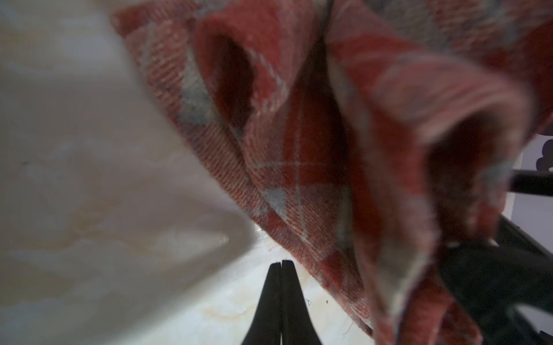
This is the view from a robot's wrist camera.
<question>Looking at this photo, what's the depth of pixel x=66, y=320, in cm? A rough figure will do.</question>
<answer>7 cm</answer>
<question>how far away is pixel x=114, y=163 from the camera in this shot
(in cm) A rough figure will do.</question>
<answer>7 cm</answer>
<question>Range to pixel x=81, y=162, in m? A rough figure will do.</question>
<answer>0.07 m</answer>
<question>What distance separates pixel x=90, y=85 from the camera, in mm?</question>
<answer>66 mm</answer>
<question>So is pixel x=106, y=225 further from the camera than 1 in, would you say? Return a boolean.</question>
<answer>true</answer>
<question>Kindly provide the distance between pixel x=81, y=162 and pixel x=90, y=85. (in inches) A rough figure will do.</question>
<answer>1 in</answer>
